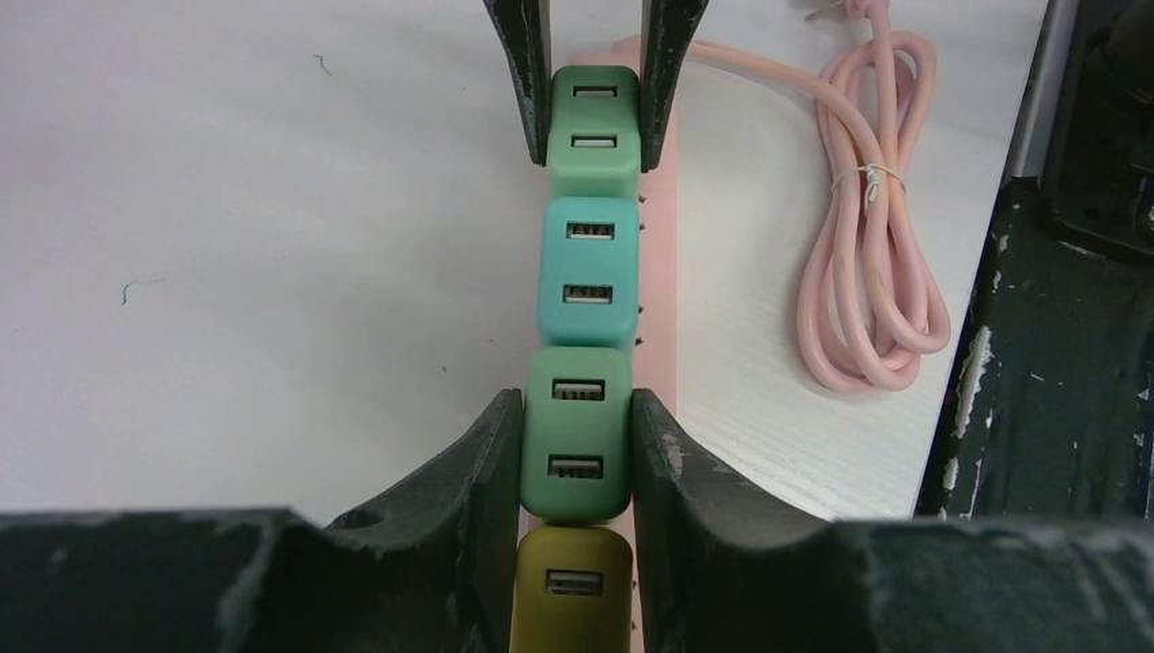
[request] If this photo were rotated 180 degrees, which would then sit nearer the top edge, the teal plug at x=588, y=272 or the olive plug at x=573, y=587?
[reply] the olive plug
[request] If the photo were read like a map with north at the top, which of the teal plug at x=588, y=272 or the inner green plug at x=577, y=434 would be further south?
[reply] the inner green plug
